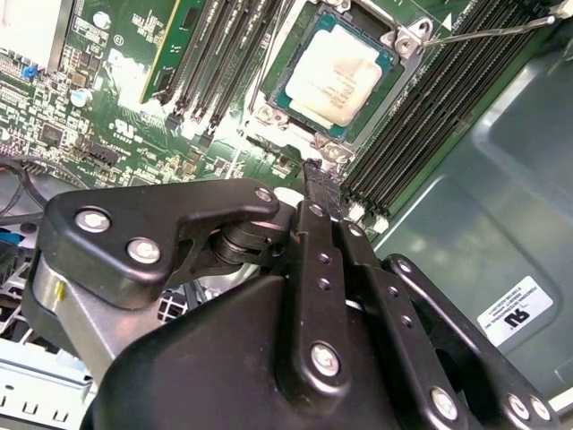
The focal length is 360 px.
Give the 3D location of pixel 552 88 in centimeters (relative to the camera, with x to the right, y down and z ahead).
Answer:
(13.8, -6.5, 18.1)

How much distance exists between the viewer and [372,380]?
0.07 m

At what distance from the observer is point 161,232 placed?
7.7 centimetres

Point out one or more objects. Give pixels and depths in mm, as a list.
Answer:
- thin locking lever (483, 35): 149 mm
- cpu (336, 77): 193 mm

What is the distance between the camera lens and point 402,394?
0.07 m

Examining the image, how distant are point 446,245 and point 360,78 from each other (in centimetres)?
10.4

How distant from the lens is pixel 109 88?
20.2cm

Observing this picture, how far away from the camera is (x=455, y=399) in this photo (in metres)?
0.07

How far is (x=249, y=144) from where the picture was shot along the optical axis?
22.2 cm

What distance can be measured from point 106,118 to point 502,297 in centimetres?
23.0

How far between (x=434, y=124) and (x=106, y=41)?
191 millimetres

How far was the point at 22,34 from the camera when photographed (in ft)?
0.59

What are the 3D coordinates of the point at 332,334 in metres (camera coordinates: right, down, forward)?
(0.009, 0.023, 0.068)

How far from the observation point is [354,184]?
0.762ft

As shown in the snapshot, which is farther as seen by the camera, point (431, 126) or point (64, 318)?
point (431, 126)

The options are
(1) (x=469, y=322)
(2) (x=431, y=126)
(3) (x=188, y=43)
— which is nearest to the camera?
(1) (x=469, y=322)

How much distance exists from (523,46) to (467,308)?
0.473ft

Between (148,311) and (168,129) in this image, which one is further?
(168,129)
